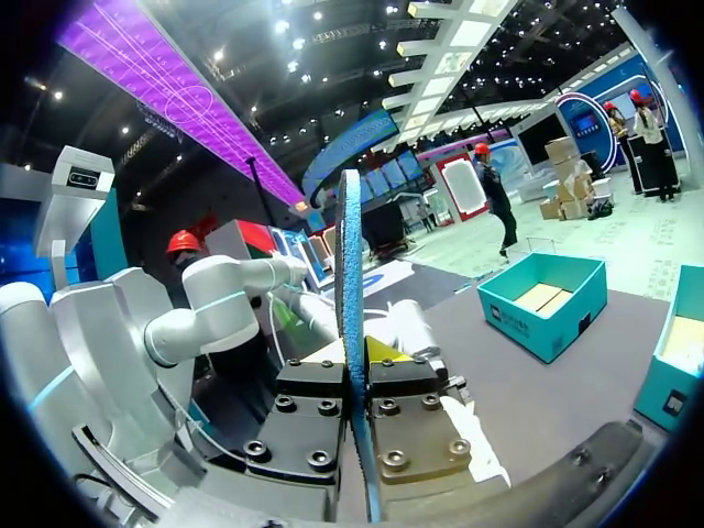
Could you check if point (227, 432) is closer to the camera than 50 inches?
No.
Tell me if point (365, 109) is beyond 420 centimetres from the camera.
Yes.
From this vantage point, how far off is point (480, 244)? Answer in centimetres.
Depth: 451.1 centimetres.
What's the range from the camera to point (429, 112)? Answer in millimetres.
7467 millimetres, roughly.
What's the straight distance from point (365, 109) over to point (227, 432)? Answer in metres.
It's about 9.117 metres.
